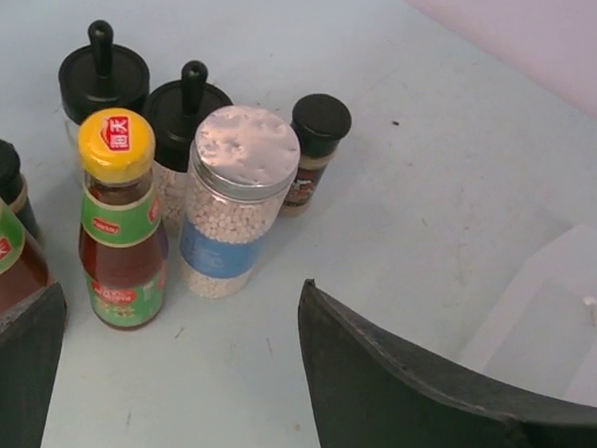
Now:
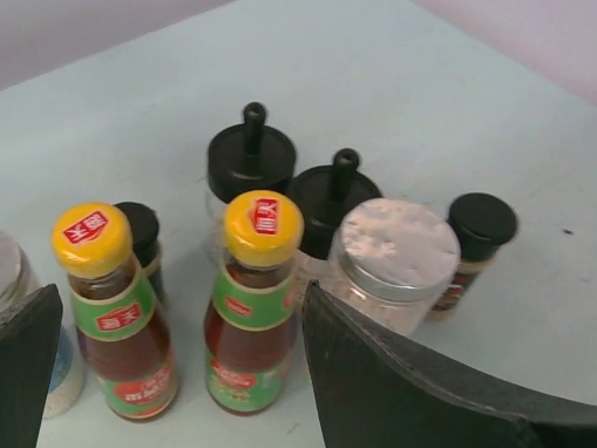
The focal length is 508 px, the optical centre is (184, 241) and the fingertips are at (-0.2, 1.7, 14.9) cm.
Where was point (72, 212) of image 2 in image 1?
out of view
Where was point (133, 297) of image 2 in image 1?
out of view
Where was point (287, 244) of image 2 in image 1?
[142, 158]
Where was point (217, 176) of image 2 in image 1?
[72, 101]
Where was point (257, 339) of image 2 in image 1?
[130, 254]
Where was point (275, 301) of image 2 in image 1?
[140, 215]
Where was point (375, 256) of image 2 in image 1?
[228, 161]
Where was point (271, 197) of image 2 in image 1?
[121, 114]
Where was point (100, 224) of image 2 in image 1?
out of view
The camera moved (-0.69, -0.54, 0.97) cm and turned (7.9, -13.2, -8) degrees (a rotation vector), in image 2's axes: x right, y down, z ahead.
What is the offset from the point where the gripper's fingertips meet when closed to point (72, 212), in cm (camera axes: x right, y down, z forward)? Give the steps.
Same point in image 1: out of view, so can't triangulate
Depth ≈ 21.6 cm
Right of the camera = (x − centre x) × depth / focal length = (72 − 184) × 21.6 / 508 = -4.8 cm
Down from the camera = (y − centre y) × depth / focal length = (212 − 241) × 21.6 / 508 = -1.2 cm
From the fingertips = (right, down, depth) − fingertips = (-4.8, -1.2, 21.6) − (-0.2, 1.7, 14.9) = (-4.6, -2.9, 6.7) cm
Is that point where the fingertips would close? no
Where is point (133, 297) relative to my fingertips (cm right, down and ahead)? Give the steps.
Same point in image 1: out of view, so can't triangulate
Depth ≈ 23.6 cm
Right of the camera = (x − centre x) × depth / focal length = (133 − 184) × 23.6 / 508 = -2.4 cm
Down from the camera = (y − centre y) × depth / focal length = (297 − 241) × 23.6 / 508 = 2.6 cm
From the fingertips = (right, down, depth) − fingertips = (-2.4, 2.6, 23.6) − (-0.2, 1.7, 14.9) = (-2.2, 0.9, 8.7) cm
Is that point where the fingertips would close? no
